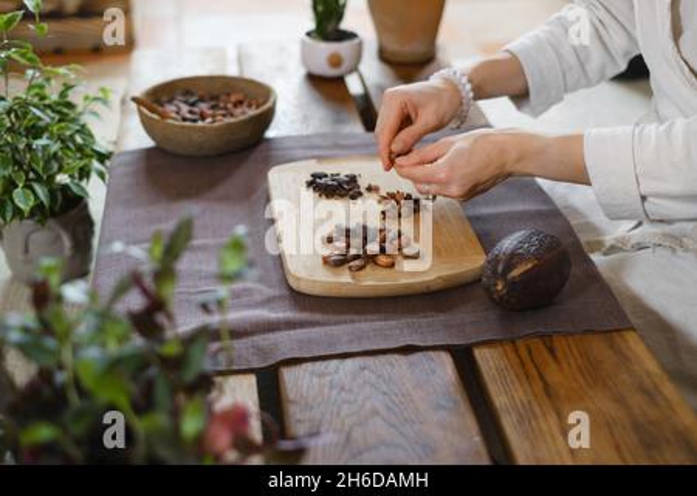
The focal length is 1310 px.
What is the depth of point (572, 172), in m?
1.444
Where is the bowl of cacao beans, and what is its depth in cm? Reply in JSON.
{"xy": [206, 113], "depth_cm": 171.7}
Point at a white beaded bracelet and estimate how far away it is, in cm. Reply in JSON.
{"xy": [463, 93], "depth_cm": 166.1}
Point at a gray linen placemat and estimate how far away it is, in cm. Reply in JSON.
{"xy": [327, 316], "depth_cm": 136.2}
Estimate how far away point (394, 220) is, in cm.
150.4
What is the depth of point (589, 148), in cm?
142.1
